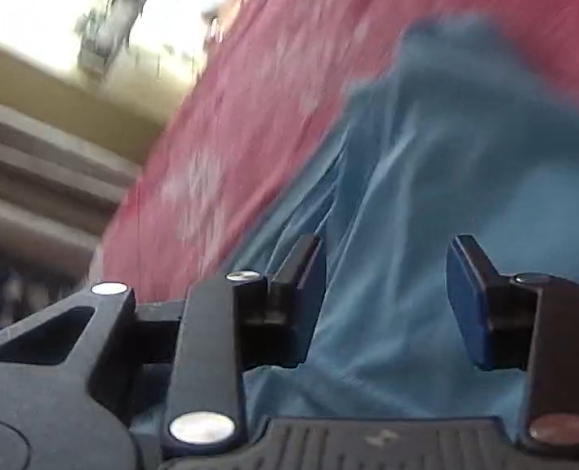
Tell me the distance between the point at 415,254 and the point at 390,272.
A: 0.5 inches B: 0.9 inches
-> A
Tell me the distance between the point at 145,223 and the point at 373,144.
A: 8.1 inches B: 14.8 inches C: 27.0 inches D: 49.4 inches
-> B
Tell me the distance between the point at 78,144 and the point at 365,40.
A: 32.1 inches B: 69.1 inches
-> B
Depth of the point at 373,144 from the viewer?
A: 6.5 inches B: 10.4 inches C: 16.7 inches
-> B
